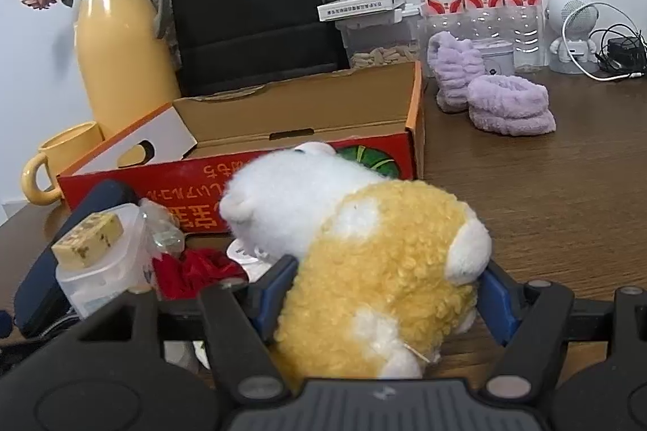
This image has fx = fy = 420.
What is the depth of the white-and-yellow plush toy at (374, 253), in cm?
12.8
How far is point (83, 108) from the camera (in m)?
0.786
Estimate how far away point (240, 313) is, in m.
0.081
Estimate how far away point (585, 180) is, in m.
0.309
